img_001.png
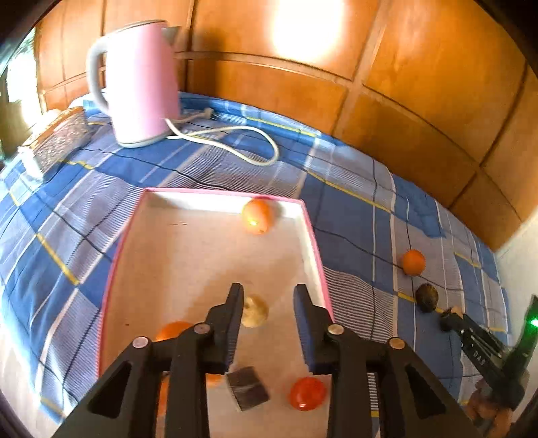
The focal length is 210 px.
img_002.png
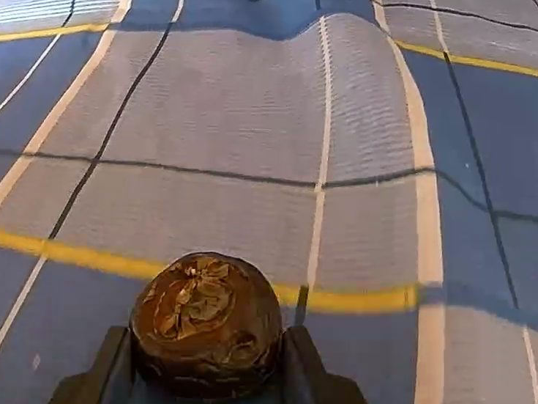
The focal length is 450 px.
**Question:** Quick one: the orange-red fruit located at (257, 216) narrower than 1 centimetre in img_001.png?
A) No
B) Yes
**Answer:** A

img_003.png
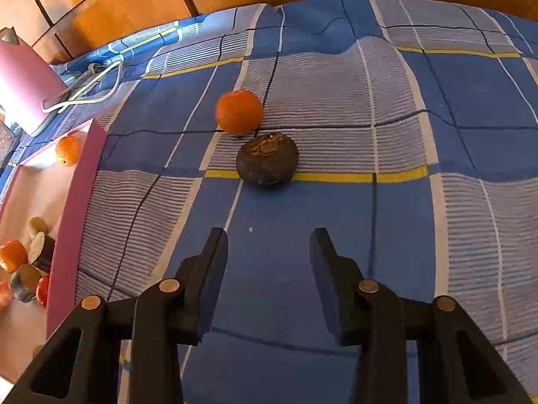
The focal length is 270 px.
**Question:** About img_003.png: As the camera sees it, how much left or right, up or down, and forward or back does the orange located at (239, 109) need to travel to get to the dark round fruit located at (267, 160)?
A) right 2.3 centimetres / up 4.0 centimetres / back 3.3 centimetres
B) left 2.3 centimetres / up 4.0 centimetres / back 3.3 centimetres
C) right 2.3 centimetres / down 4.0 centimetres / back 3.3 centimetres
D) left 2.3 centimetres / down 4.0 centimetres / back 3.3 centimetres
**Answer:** C

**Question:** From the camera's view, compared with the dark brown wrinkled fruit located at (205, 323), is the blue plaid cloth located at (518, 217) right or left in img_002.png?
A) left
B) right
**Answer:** B

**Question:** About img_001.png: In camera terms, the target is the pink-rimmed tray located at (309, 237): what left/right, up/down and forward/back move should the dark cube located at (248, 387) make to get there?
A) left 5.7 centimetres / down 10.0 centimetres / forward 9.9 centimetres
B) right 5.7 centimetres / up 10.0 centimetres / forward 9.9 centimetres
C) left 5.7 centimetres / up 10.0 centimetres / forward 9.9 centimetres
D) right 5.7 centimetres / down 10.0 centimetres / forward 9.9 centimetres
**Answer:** B

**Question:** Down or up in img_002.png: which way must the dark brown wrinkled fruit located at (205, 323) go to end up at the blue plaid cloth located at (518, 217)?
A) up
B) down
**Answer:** A

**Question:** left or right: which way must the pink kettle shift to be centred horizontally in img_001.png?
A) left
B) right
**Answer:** B

